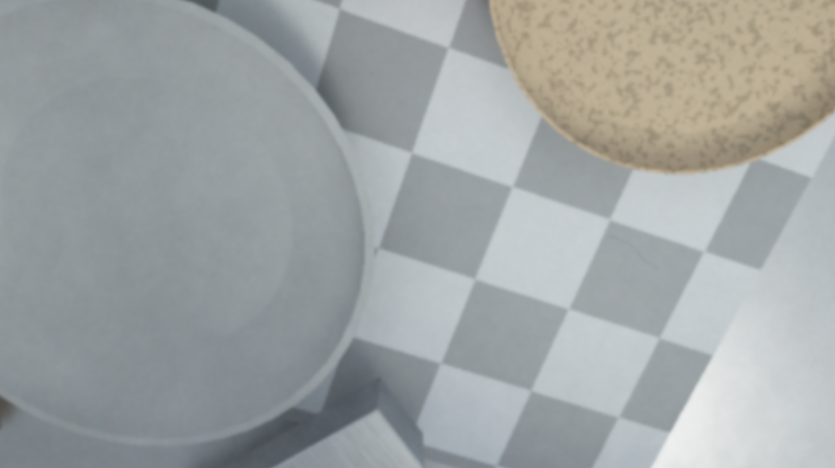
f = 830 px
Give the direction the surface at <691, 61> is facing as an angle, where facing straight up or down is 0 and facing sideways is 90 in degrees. 0 degrees
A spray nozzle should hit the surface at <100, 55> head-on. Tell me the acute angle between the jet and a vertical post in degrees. 26 degrees
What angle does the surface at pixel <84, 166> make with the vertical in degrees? 90 degrees
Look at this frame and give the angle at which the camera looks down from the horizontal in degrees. 70 degrees
